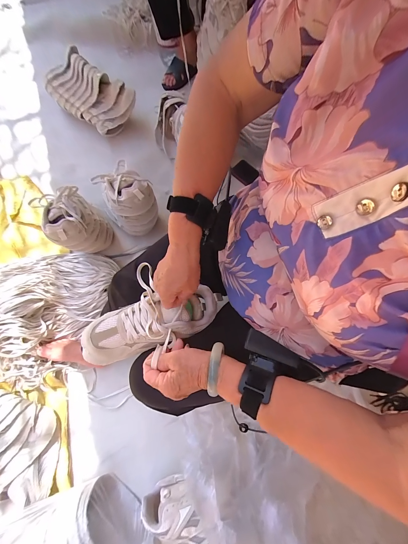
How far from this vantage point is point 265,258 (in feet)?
0.96

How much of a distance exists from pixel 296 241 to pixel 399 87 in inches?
4.79

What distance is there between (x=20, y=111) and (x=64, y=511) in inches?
62.60

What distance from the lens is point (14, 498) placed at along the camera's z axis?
585mm

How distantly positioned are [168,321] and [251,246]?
0.19 metres

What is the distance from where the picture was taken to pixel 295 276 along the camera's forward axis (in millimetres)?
230

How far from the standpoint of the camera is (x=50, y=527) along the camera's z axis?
53.6 centimetres

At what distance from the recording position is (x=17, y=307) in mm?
683

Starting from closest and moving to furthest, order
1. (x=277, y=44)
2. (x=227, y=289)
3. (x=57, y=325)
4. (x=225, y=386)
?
(x=277, y=44) → (x=225, y=386) → (x=227, y=289) → (x=57, y=325)

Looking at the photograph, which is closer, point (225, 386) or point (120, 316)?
point (225, 386)

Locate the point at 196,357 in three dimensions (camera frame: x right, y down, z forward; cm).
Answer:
(-1.0, 11.1, 29.2)

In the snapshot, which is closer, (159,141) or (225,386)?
(225,386)

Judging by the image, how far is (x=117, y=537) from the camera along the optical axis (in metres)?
0.54

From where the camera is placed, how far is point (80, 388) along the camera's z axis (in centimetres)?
71.4

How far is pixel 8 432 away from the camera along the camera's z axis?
62.8cm

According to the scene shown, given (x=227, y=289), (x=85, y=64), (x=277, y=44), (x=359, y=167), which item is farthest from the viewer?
(x=85, y=64)

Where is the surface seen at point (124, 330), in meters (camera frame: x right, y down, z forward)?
(-0.137, 0.100, 0.386)

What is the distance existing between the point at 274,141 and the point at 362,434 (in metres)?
0.28

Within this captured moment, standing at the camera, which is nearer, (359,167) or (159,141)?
(359,167)

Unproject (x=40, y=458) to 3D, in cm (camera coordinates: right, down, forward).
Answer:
(-47.3, 53.9, 64.5)

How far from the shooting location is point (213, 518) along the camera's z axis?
0.52 m

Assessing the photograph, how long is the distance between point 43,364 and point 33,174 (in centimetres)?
77.4

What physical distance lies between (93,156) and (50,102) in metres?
0.36
